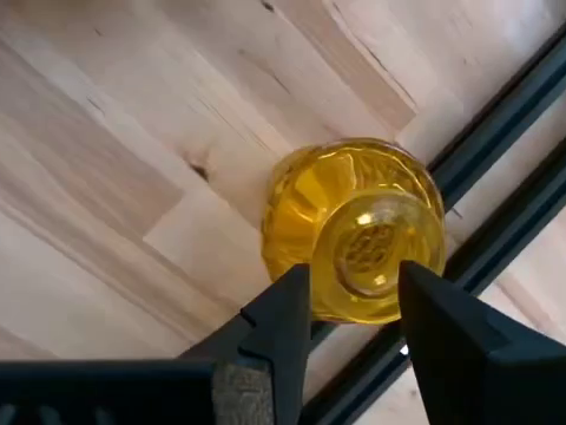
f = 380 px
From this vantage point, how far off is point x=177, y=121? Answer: approximately 19.9 cm
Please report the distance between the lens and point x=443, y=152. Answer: approximately 21.9 cm
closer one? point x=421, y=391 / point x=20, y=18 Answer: point x=421, y=391
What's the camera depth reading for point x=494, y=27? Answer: approximately 20.6 cm
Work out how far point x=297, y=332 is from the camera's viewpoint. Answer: approximately 7.7 cm
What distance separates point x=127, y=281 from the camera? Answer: approximately 21.4 cm
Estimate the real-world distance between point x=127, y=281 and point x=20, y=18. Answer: approximately 13.2 cm
